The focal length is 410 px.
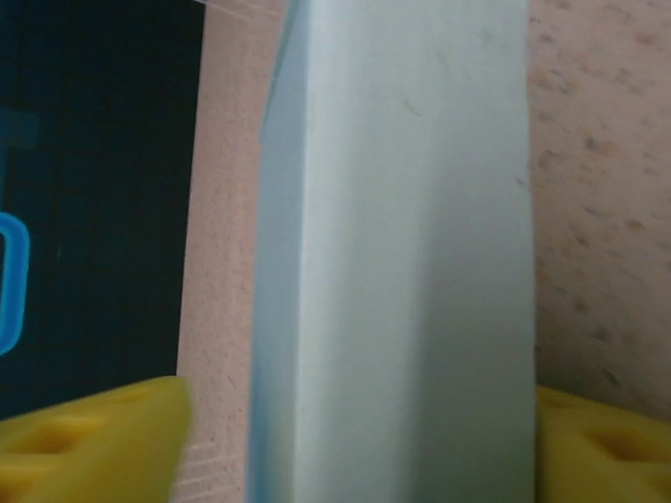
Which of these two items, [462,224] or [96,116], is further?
[96,116]

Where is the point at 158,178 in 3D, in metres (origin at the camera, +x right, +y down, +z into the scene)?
(-0.189, -0.077, 0.434)

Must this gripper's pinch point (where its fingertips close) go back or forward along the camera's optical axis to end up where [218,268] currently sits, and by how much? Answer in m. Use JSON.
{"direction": "forward", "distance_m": 0.242}

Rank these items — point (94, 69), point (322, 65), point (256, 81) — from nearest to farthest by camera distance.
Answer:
point (322, 65)
point (256, 81)
point (94, 69)

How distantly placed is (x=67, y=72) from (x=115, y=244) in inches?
6.77

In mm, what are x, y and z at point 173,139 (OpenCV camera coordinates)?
(-176, -121, 442)

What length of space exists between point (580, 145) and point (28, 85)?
18.23 inches

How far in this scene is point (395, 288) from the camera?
6.6 cm

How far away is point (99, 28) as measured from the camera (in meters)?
0.41

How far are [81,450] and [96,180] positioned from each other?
1.348 feet

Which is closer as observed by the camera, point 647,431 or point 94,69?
point 647,431

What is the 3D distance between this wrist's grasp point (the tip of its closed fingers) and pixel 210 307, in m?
0.28

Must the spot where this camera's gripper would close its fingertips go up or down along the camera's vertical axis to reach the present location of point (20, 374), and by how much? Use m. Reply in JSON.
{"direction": "down", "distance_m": 0.081}

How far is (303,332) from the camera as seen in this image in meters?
0.06

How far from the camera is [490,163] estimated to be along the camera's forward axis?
7.2cm

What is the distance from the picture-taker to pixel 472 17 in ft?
0.24

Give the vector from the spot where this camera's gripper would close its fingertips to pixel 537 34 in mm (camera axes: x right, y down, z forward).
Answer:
(51, -91, 12)

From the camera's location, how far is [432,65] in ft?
0.23

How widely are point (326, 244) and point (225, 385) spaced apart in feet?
0.87

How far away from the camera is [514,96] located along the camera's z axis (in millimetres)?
74

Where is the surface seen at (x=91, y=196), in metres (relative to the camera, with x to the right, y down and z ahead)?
(-0.243, -0.054, 0.403)

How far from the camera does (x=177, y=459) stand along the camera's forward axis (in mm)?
89

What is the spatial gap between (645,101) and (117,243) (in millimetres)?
439

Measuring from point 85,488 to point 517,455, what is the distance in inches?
2.70

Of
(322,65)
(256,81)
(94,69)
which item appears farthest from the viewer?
(94,69)

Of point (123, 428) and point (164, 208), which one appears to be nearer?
point (123, 428)

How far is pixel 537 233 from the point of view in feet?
0.33
